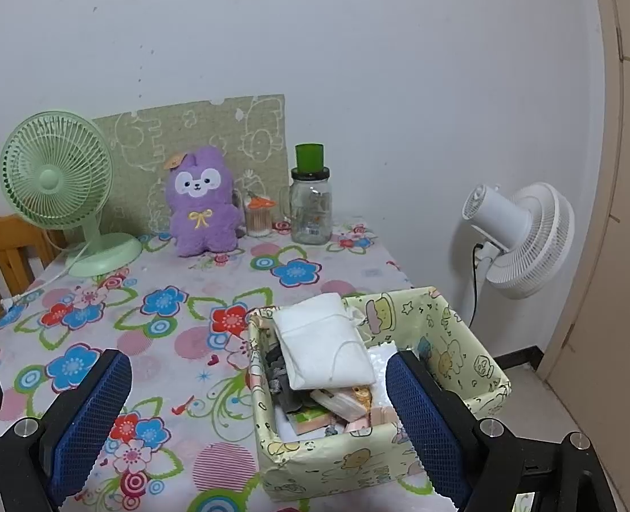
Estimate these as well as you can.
From the viewpoint of this photo, point 107,154 is 485 millimetres away.
Checking point 391,196 against point 290,397, the farther from the camera turns out to be point 391,196.
The segment joining point 414,393 and point 290,397 has a length of 207 millimetres.
